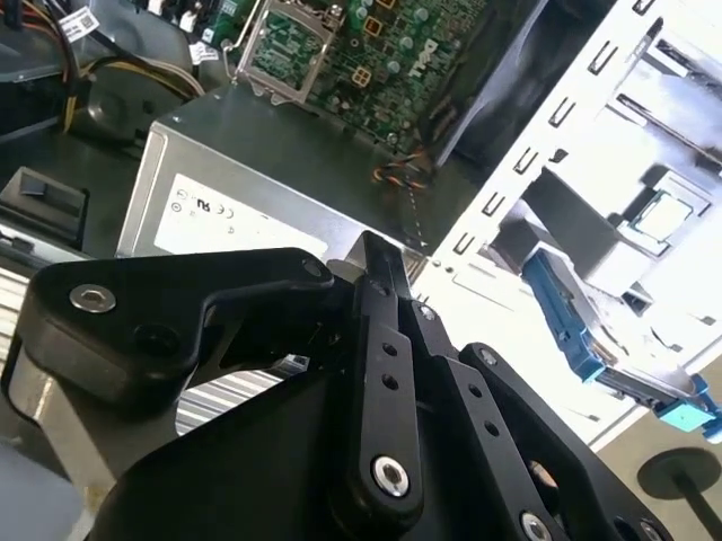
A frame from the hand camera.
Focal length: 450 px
### Could you figure out which of the surface at (236, 35) and the surface at (73, 306) is farther away?
the surface at (236, 35)

### what depth is the surface at (71, 131) at
Measure in mm.
339 mm

### What's the distance between the surface at (71, 131) and the surface at (609, 502) (mm)?
400 mm

### Is the surface at (112, 47) at less than 200 mm from the camera? Return a boolean.
false

### What's the z-distance of the surface at (89, 175) from the camera (mm)?
323 mm

### Depth ordering question: the surface at (609, 502) in front of the surface at (654, 242) relative to the camera? Return a boolean.
true

### Please determine how far apart the surface at (73, 306) and the surface at (112, 47) are. Measure in mm.
314 mm

